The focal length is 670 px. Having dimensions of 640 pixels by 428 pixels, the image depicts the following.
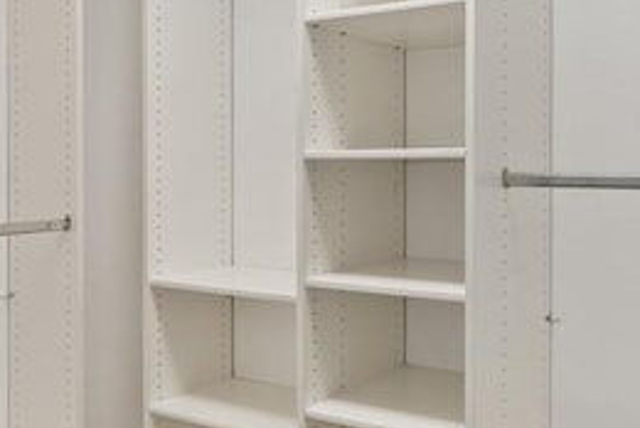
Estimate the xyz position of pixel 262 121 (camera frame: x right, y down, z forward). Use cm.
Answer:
(-18, -33, 239)

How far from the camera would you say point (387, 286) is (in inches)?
62.3

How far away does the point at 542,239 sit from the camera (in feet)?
5.69

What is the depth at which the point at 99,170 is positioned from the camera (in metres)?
2.56

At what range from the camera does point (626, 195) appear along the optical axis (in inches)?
64.2

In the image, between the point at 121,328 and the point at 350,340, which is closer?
the point at 350,340

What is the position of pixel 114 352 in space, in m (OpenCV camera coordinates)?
(-0.69, 0.48, 2.64)

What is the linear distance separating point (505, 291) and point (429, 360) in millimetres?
511

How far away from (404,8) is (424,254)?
2.62ft

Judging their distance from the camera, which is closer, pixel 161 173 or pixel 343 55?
pixel 343 55

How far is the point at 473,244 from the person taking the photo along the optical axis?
4.80ft

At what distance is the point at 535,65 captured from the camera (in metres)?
1.66

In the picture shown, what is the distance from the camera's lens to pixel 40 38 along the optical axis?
2.33 meters

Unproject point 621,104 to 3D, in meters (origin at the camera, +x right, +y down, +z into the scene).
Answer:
(0.79, -0.29, 1.62)

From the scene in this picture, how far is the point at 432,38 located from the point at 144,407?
5.06ft

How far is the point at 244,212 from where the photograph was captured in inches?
97.3

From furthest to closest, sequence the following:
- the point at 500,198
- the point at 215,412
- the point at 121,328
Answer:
the point at 121,328 > the point at 215,412 > the point at 500,198

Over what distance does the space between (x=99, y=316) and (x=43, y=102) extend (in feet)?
2.54

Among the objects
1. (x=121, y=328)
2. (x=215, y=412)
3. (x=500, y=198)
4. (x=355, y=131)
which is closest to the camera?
(x=500, y=198)

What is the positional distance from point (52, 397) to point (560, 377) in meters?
1.60

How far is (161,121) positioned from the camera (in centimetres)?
230

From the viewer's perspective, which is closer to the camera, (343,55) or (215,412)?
(343,55)

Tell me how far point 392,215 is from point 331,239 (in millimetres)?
283
